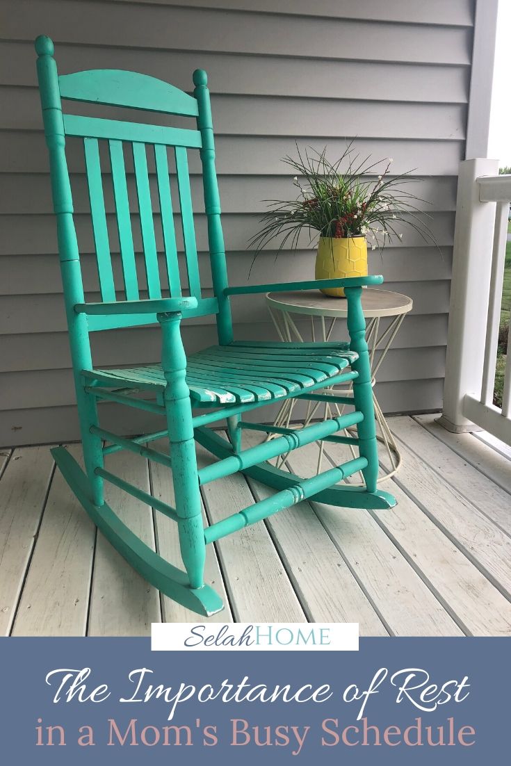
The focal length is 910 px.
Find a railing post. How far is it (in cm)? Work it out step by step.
Pixel: (468, 294)
Opposite edges: (457, 432), (480, 158)
Apparent span = √((480 − 457)² + (432 − 158)²) = 275 px
Actual span ≈ 84.3 cm
Depth = focal length × actual span / apparent span = 910 × 84.3 / 275 = 279.0 cm
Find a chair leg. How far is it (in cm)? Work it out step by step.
Pixel: (183, 450)
Opposite edges: (169, 314), (197, 587)
Apparent span = √((197 − 169)² + (587 − 314)²) = 274 px
Actual span ≈ 57.3 cm
Depth = focal length × actual span / apparent span = 910 × 57.3 / 274 = 190.3 cm
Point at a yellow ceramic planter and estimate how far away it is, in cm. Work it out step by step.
Pixel: (340, 261)
Opposite edges: (321, 291), (359, 237)
Apparent span = √((359 − 321)² + (291 − 237)²) = 66 px
Actual span ≈ 18.4 cm
Depth = focal length × actual span / apparent span = 910 × 18.4 / 66 = 253.7 cm
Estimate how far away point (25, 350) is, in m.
2.687
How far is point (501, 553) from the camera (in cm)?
216.5
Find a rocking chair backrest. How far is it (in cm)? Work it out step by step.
Pixel: (140, 151)
Opposite edges: (47, 38), (222, 342)
Apparent span = √((222 − 47)² + (342 − 38)²) = 351 px
Actual span ≈ 91.2 cm
Depth = focal length × actual span / apparent span = 910 × 91.2 / 351 = 236.4 cm
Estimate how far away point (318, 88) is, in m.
2.665
